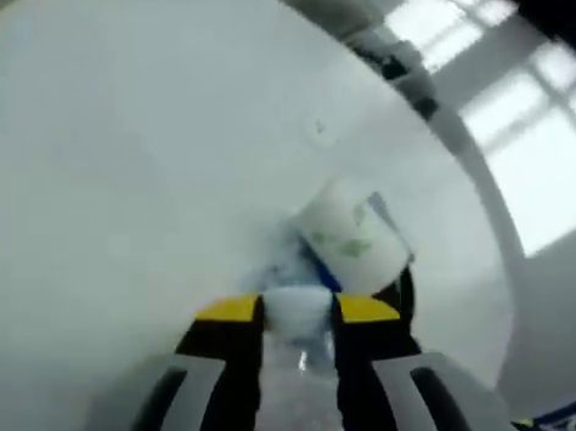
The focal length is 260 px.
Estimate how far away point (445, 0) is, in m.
2.349
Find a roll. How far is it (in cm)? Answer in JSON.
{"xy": [362, 250], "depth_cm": 17.5}
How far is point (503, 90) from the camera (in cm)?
180.0
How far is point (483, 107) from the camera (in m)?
1.990
